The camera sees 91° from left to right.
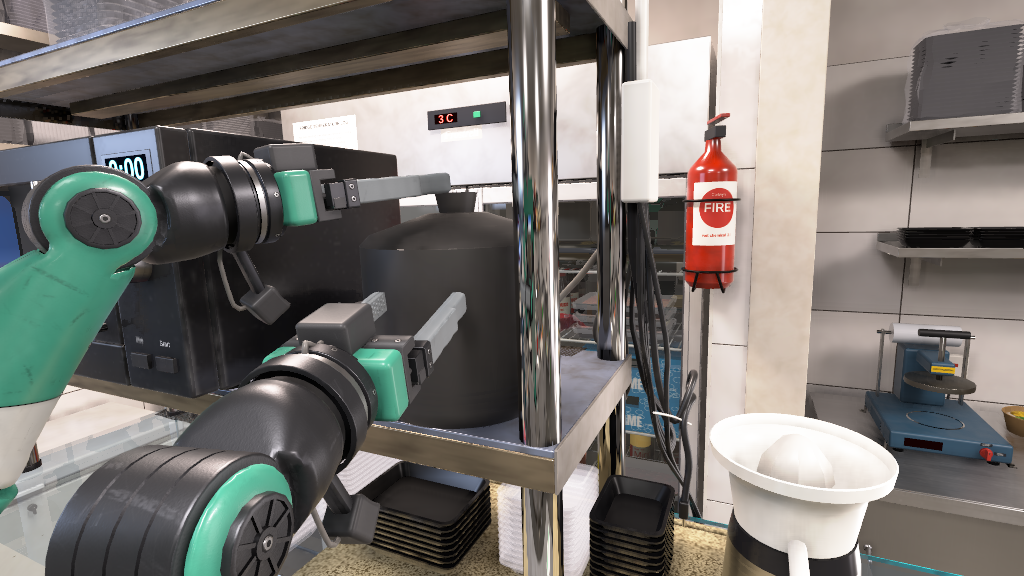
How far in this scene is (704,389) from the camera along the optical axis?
1544 mm

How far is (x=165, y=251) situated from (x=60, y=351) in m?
0.078

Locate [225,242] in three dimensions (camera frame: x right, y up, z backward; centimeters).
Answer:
(-20.2, 3.2, -35.3)

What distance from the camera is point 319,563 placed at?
2.087 ft

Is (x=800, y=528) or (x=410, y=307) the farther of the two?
(x=800, y=528)

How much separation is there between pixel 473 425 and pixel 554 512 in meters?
0.104

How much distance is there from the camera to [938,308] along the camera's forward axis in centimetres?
179.1

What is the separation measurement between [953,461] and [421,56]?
1791 millimetres

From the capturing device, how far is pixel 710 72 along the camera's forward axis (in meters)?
1.274

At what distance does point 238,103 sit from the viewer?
905mm

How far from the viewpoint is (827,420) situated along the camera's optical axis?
1.739 meters

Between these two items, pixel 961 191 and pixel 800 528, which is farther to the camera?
pixel 961 191

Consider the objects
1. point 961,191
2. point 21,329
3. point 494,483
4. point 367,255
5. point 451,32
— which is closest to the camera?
point 21,329

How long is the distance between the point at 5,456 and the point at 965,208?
235.7 cm

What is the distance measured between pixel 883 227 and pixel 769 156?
1014mm

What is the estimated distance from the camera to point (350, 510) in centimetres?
29.3

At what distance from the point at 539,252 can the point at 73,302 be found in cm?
29.9

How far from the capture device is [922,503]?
1303 mm

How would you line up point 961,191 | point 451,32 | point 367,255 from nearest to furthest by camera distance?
1. point 367,255
2. point 451,32
3. point 961,191

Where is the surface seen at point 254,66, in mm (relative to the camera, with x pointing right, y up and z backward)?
(-364, 313, -711)

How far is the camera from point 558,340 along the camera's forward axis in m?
0.425

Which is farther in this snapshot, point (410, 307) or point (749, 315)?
point (749, 315)

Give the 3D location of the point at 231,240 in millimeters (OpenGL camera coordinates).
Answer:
(-202, 34, -361)
